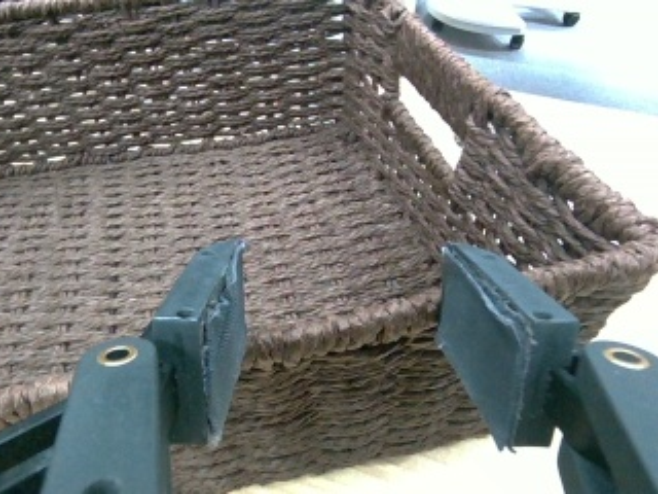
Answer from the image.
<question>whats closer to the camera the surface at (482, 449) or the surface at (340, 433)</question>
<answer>The surface at (340, 433).</answer>
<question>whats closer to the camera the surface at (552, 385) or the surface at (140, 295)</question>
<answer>The surface at (552, 385).</answer>
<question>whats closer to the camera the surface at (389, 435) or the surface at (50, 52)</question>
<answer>The surface at (389, 435).</answer>
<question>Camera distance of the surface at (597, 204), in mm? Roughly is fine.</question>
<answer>176mm.</answer>
